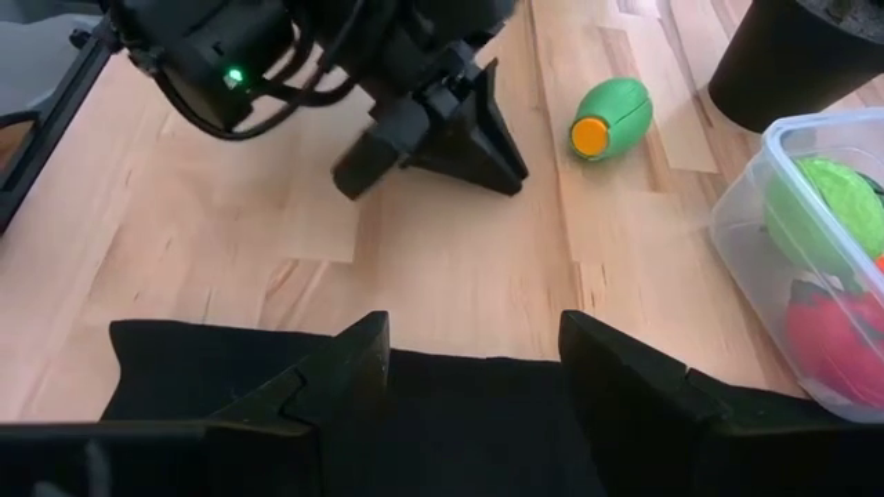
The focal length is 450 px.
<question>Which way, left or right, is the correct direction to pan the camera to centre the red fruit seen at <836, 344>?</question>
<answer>right</answer>
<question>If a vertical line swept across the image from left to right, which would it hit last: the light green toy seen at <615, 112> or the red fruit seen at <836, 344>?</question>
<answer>the red fruit</answer>
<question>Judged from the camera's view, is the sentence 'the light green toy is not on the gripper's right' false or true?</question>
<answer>false</answer>
